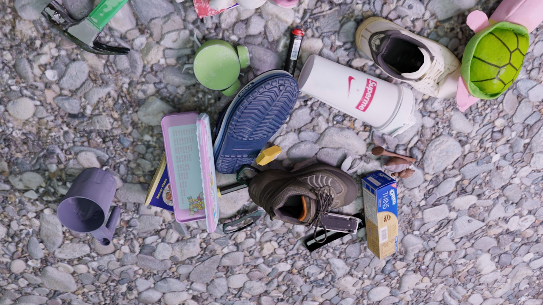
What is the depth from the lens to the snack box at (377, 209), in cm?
87.0
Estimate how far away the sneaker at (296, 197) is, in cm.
74.5
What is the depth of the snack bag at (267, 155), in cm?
75.3
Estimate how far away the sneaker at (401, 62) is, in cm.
68.1
